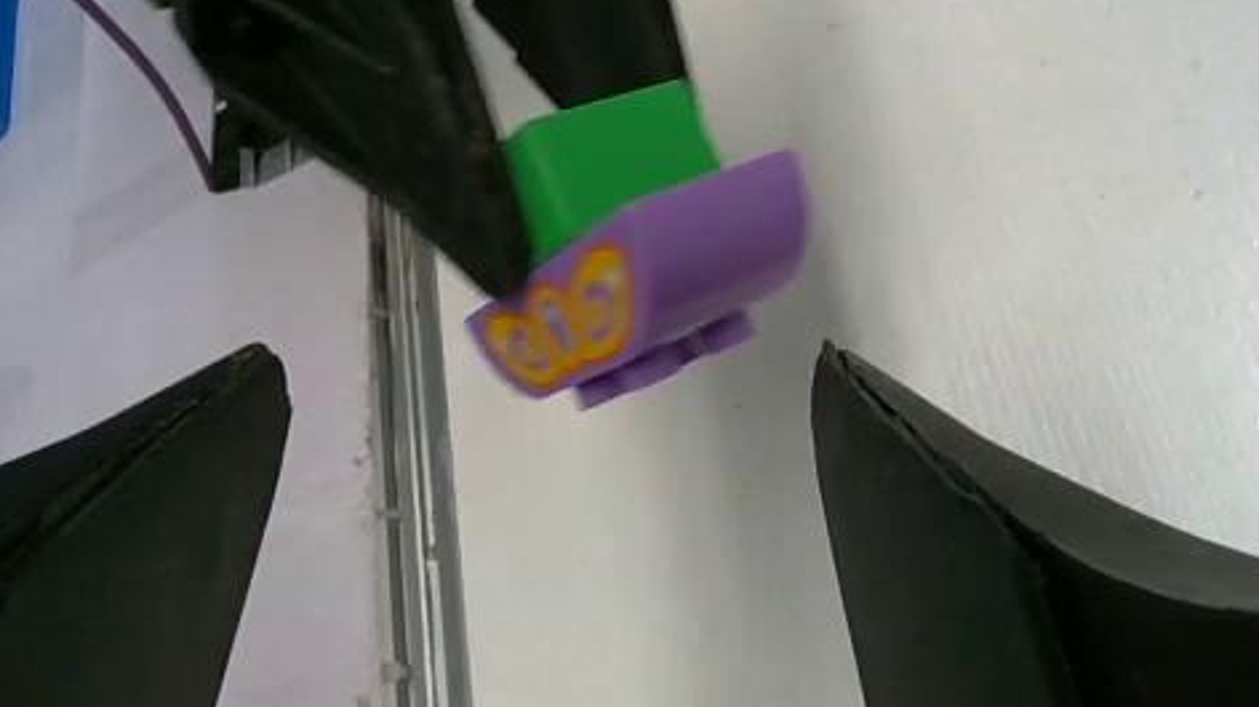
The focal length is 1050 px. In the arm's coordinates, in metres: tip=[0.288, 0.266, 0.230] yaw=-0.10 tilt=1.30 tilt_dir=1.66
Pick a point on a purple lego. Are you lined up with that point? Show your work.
Purple lego: pixel (649, 297)
Going straight down, the gripper lands at: (595, 385)
Gap right in the picture ≈ 0.017 m
Gap up in the picture ≈ 0.008 m
Picture right, in the arm's axes = (cos(yaw), sin(yaw)) = (cos(-0.10), sin(-0.10)) = (0.995, -0.100)
Picture up, in the arm's axes = (-sin(yaw), cos(yaw)) = (0.100, 0.995)
Move = gap right * picture right + gap up * picture up = 0.017 * (0.995, -0.100) + 0.008 * (0.100, 0.995) = (0.018, 0.006) m
New position = tip + move = (0.288, 0.266) + (0.018, 0.006) = (0.306, 0.272) m
Distance to move = sqrt(0.018^2 + 0.006^2) = 0.019 m
Lined up (within 0.02 m)? 0.019 < 0.02, so yes
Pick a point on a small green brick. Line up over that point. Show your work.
Small green brick: pixel (588, 158)
Going straight down, the gripper lands at: (595, 385)
Gap right in the picture ≈ 0.006 m
Gap up in the picture ≈ 0.032 m
Picture right, in the arm's axes = (cos(yaw), sin(yaw)) = (cos(-0.10), sin(-0.10)) = (0.995, -0.100)
Picture up, in the arm's axes = (-sin(yaw), cos(yaw)) = (0.100, 0.995)
Move = gap right * picture right + gap up * picture up = 0.006 * (0.995, -0.100) + 0.032 * (0.100, 0.995) = (0.009, 0.031) m
New position = tip + move = (0.288, 0.266) + (0.009, 0.031) = (0.297, 0.297) m
Distance to move = sqrt(0.009^2 + 0.031^2) = 0.032 m
Lined up already (within 0.02 m)? 0.032 >= 0.02, so no
